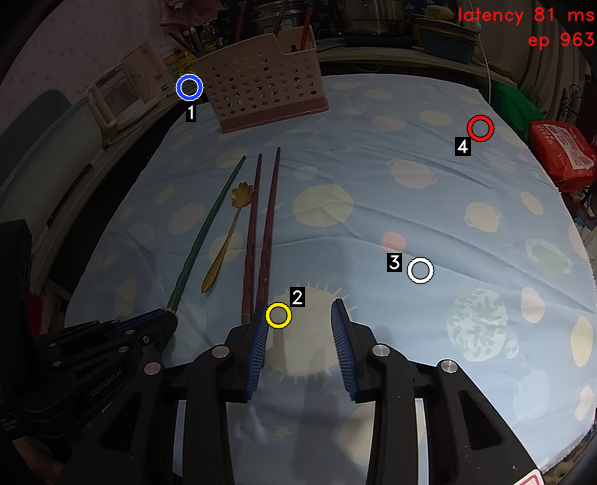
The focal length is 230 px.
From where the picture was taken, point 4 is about 22.3 cm away.
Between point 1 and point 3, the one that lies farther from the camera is point 1.
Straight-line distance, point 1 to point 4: 74.7 cm.
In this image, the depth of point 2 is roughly 15.2 cm.
